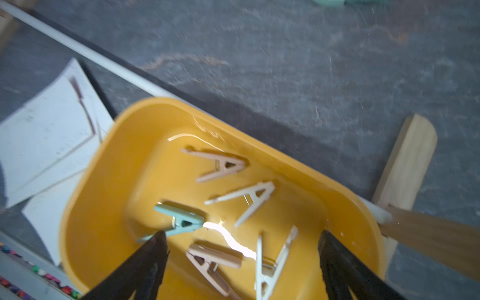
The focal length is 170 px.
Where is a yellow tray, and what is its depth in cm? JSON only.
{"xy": [140, 171], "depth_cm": 20.0}
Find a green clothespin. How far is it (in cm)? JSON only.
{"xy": [189, 222], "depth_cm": 19.1}
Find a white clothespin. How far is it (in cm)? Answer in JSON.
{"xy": [267, 186], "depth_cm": 18.5}
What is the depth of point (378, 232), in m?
0.120
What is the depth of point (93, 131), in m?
0.227
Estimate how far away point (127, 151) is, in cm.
17.3
